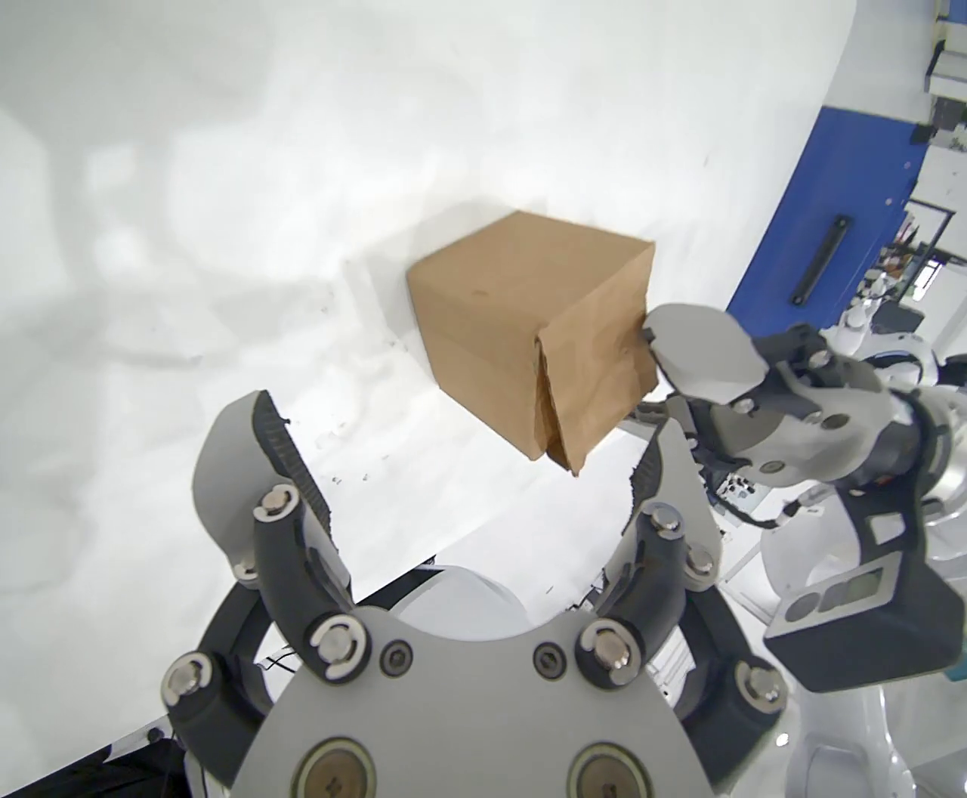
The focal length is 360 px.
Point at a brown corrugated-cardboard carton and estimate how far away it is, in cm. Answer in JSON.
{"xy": [529, 311], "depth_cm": 13.5}
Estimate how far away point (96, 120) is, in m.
0.087
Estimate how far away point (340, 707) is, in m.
0.052
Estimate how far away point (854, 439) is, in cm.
15.3
